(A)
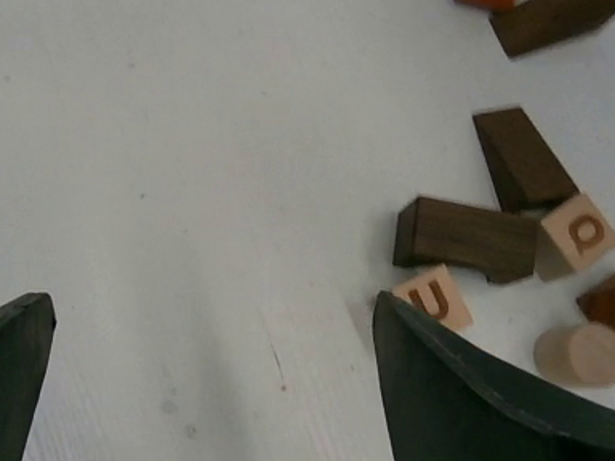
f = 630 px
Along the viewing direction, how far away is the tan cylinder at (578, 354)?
299 mm.

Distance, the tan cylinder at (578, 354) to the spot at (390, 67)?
175 mm.

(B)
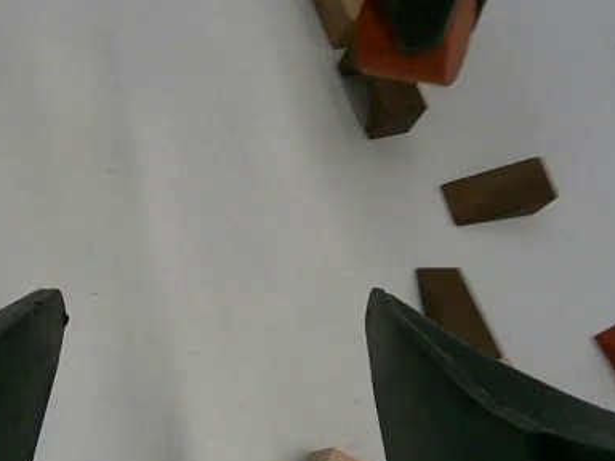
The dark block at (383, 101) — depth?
386 mm.

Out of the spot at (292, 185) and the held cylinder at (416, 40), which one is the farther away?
The spot at (292, 185).

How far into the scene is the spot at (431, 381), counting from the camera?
101 mm.

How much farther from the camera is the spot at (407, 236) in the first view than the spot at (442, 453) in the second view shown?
214 mm.

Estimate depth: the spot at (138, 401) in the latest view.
304 mm.

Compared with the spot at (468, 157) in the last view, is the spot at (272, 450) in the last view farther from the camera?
No.

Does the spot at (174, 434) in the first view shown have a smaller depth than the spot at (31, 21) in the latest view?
Yes.

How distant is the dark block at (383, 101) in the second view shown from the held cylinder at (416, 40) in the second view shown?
201 mm.

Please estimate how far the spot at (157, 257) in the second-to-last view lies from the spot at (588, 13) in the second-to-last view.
269 mm.

